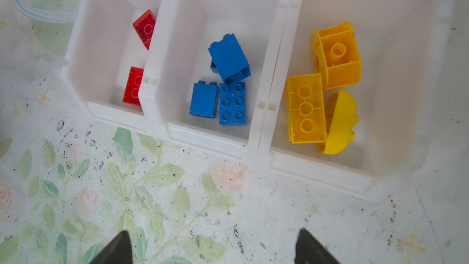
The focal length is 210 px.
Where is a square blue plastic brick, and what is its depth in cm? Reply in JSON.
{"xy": [226, 52], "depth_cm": 22.2}
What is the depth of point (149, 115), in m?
0.234
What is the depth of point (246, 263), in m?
0.251
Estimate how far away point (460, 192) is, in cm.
20.9
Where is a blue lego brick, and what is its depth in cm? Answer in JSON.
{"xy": [232, 96], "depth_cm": 25.2}
